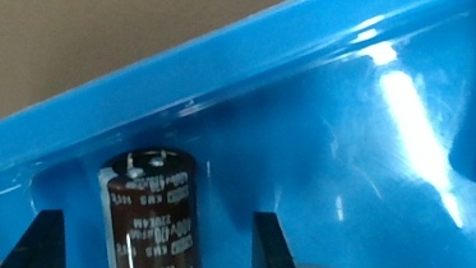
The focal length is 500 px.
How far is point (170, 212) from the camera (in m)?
0.14
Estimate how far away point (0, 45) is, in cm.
17.0
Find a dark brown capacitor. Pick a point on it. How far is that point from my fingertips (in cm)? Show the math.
Where the fingertips would meet: pixel (156, 252), depth ≈ 16.4 cm
Dark brown capacitor: pixel (148, 184), depth ≈ 13.8 cm
Forward = object depth - fingertip depth = 13.8 - 16.4 = -2.6 cm
Right of the fingertips ≈ -0.1 cm
Down from the fingertips ≈ -2.9 cm
Straight-line distance = √(forward² + right² + down²) = √((-2.6)² + (-0.1)² + (-2.9)²) = 3.9 cm
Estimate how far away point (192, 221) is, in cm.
14.6
